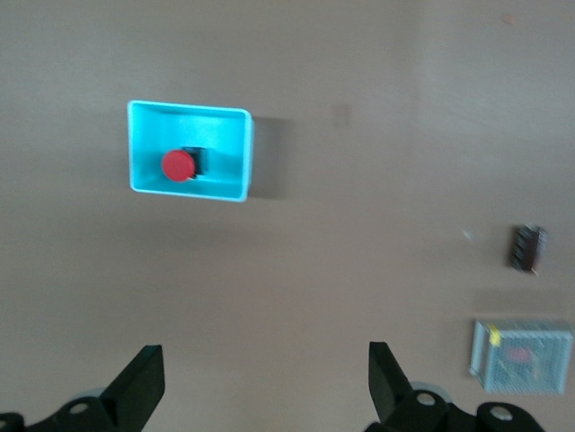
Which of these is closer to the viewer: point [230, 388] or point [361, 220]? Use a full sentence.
In the depth comparison of point [230, 388] and point [361, 220], the closer one is point [361, 220].
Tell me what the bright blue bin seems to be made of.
Plastic, by the look of it.
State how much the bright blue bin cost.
Can't tell from the photo.
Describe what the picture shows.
A bright blue bin holding a round red object sits on a plain greyish-brown surface, with a small dark object and a pale blue mesh-like container to the right and black gripper fingers at the bottom edge.
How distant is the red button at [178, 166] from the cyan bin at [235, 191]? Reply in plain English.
Straight-line distance, the cyan bin at [235, 191] to the red button at [178, 166]: 81 millimeters.
